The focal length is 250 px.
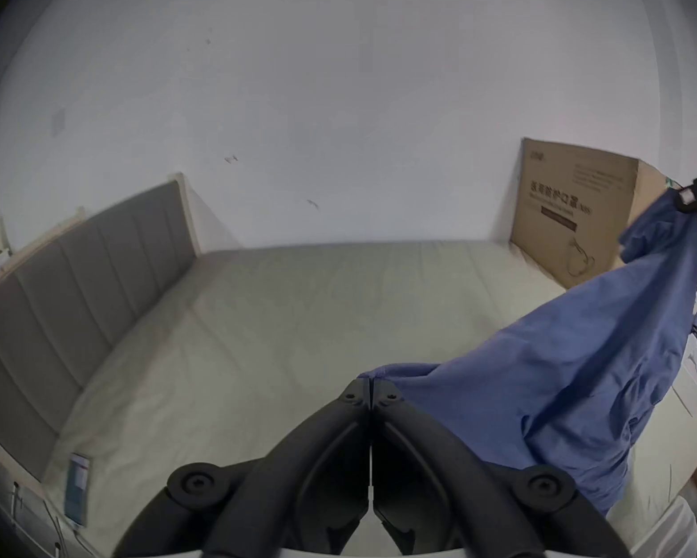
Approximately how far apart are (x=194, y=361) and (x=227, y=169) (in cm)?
77.8

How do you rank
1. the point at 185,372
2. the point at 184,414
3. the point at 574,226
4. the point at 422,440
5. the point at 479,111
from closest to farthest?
the point at 422,440 < the point at 184,414 < the point at 185,372 < the point at 574,226 < the point at 479,111

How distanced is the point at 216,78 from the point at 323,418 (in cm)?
119.4

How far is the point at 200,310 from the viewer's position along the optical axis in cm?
67.9

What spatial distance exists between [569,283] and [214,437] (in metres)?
1.091

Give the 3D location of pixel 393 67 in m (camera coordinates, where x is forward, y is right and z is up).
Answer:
(0.724, 0.148, 0.797)

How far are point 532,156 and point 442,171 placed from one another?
0.417m

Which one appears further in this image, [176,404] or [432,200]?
[432,200]

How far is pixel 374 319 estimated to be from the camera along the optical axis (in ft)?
2.011

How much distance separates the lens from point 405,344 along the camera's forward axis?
0.531m

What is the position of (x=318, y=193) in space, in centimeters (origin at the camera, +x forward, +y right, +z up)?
(97.9, -12.7, 34.5)

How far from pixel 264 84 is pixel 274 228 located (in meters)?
0.605

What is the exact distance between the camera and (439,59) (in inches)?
27.13

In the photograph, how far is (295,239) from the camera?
1.074m

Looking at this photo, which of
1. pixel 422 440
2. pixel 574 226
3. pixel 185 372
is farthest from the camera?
pixel 574 226

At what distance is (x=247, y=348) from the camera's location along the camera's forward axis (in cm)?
54.5

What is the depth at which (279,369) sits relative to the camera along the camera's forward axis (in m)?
0.491

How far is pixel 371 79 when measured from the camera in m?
0.754

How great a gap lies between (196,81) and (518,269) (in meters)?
1.499

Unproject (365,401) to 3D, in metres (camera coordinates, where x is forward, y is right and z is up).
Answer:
(0.089, 0.006, -0.047)

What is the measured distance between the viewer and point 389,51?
687mm

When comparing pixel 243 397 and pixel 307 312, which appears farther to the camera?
pixel 307 312

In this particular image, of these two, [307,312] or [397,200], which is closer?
[307,312]
